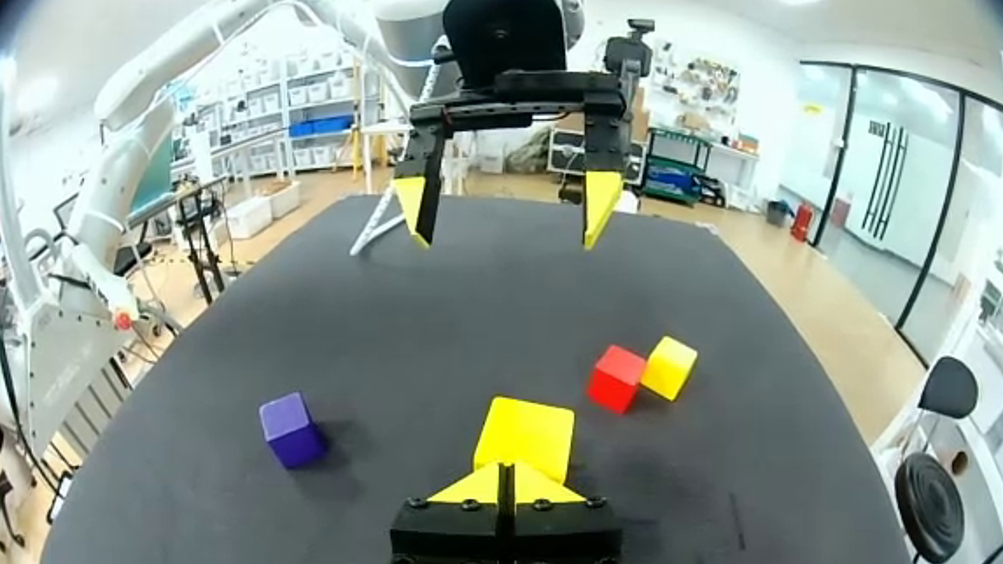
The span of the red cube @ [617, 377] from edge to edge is 3cm.
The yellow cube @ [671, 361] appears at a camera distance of 25cm.
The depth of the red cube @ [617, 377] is 24cm.
